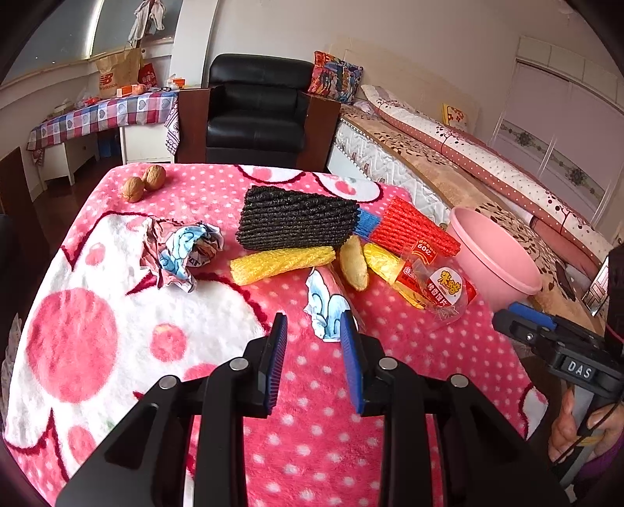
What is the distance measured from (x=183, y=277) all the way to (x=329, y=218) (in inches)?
5.12

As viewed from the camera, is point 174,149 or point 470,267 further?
point 174,149

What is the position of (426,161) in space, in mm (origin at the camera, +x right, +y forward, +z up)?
(392, 717, 329)

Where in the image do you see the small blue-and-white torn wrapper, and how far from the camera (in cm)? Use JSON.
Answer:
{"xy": [325, 308], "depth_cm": 18.3}

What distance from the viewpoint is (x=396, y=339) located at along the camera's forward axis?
7.60 inches

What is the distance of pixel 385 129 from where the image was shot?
3.329 feet

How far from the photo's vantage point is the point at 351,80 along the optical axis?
4.680ft

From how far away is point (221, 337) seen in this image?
0.160 m

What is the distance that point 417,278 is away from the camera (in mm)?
201

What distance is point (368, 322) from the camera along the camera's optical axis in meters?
0.201

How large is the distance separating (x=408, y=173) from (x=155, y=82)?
198.5cm

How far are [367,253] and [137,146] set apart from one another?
1.544 meters

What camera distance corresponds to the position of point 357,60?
1.395 meters

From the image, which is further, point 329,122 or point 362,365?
point 329,122

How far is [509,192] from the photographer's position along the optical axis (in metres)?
0.582

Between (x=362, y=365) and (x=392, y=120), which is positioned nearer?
(x=362, y=365)

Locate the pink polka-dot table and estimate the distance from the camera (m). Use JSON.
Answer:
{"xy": [312, 410], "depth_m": 0.135}

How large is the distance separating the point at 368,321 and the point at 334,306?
0.045 metres

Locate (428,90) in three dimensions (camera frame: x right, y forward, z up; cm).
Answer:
(107.0, 164.3, 154.5)
